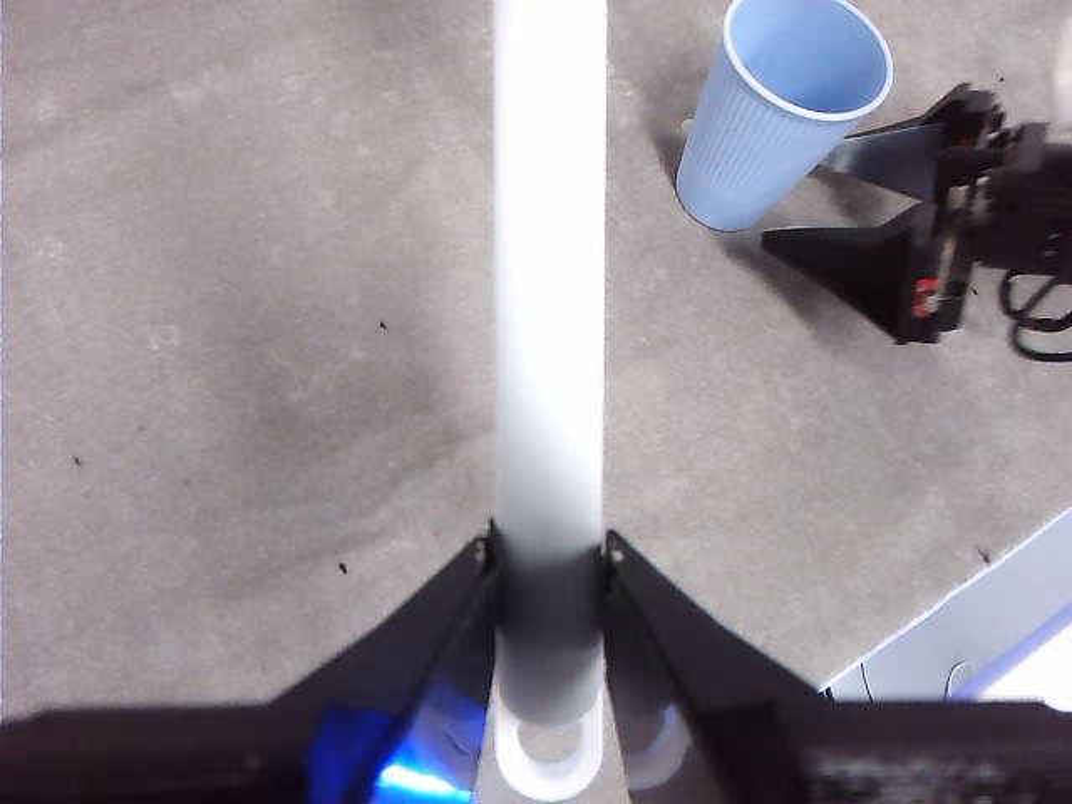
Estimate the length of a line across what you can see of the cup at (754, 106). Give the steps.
Physical size ~ 7.2 cm
Edges: (702, 90), (844, 136)
Size in the image = sqrt((844 - 702)**2 + (136 - 90)**2) = 149 px
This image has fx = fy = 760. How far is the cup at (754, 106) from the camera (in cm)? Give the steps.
Distance from the camera = focal length * physical size / size in the image = 760 * 7.2 / 149 = 36.7 cm
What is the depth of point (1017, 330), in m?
0.445
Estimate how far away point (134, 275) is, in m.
0.369
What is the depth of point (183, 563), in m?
0.324
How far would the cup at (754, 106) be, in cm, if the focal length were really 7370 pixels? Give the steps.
Distance from the camera = focal length * physical size / size in the image = 7370 * 7.2 / 149 = 356.1 cm
